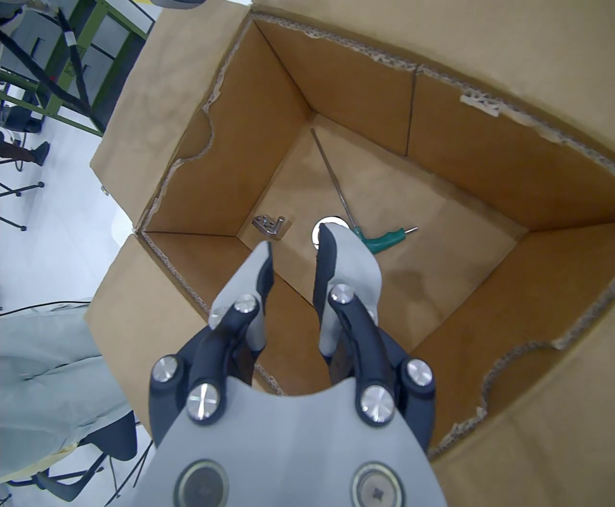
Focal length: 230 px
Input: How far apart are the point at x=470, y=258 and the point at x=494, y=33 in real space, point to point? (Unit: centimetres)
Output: 20.5cm
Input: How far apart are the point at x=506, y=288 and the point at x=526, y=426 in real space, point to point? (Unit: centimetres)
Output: 11.6cm
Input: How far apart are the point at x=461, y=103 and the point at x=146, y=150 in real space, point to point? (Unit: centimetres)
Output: 26.7cm
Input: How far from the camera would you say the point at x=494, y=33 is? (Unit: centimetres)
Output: 9.9cm
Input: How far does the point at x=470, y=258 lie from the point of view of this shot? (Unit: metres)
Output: 0.240m
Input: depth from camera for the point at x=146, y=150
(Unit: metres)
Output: 0.224m
